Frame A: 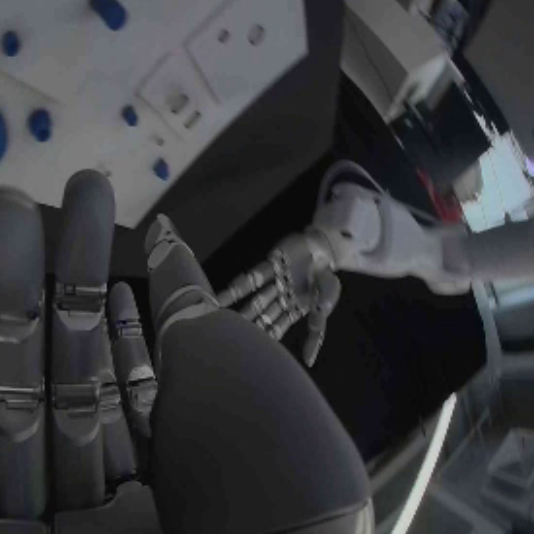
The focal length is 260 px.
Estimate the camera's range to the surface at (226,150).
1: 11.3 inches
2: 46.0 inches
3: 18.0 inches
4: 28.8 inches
3
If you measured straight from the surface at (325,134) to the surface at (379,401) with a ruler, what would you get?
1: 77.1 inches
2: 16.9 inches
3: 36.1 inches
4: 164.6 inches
3
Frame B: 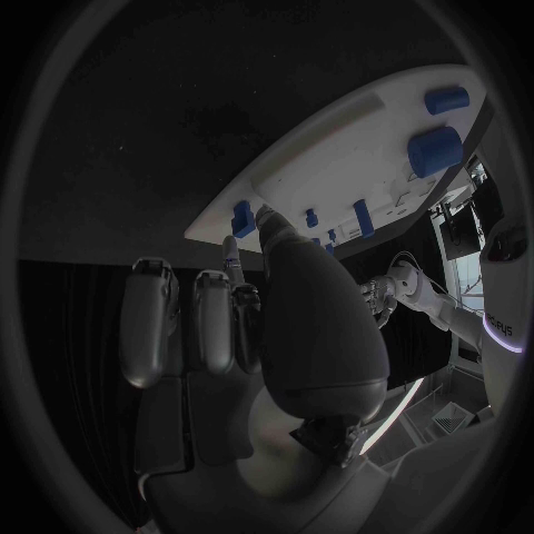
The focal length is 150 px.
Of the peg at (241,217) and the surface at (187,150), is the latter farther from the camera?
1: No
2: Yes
1
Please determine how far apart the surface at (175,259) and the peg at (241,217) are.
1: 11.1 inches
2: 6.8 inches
2
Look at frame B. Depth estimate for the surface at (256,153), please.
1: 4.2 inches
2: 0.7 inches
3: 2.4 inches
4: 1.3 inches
1
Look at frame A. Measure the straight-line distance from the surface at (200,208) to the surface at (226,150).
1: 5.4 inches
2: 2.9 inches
1
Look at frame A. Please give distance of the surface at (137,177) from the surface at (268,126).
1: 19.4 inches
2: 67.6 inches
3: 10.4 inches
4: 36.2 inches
3
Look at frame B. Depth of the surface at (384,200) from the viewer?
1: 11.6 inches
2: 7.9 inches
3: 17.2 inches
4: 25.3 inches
2
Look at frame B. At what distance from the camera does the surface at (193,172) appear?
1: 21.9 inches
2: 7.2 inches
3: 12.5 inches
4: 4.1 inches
4
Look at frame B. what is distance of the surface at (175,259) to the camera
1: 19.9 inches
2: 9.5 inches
2
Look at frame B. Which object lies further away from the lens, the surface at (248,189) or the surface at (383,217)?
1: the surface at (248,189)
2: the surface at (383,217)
2
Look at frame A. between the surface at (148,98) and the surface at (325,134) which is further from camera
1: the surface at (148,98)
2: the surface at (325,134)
2
